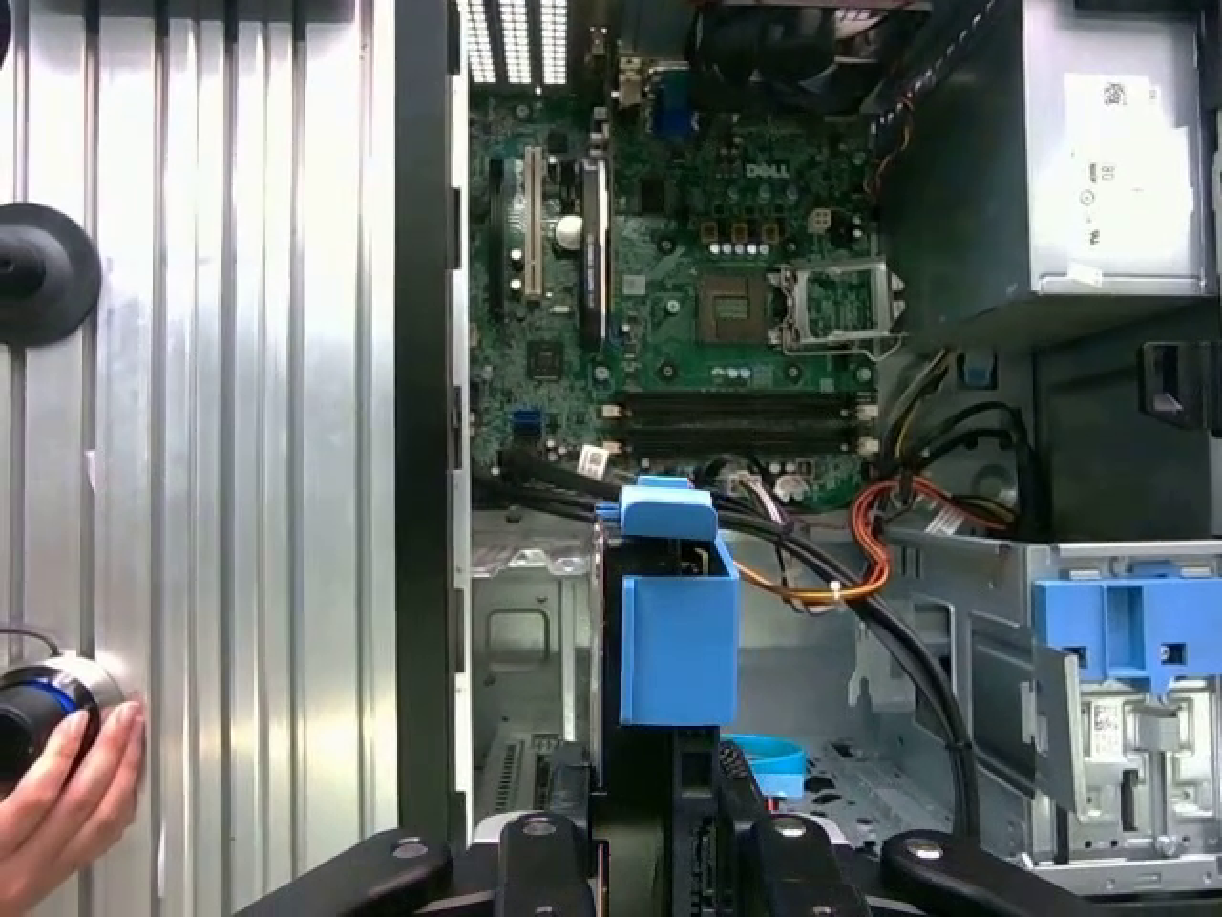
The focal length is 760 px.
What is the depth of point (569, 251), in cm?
43.8
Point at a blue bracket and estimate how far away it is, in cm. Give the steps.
Location: (680, 619)
Edges: (624, 602), (738, 601)
Apparent size = √((738 − 624)² + (602 − 601)²) = 114 px
Real size ≈ 1.9 cm
Depth = focal length × real size ÷ apparent size = 760 × 1.9 ÷ 114 = 12.7 cm
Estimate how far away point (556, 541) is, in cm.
43.8
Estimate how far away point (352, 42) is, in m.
0.453
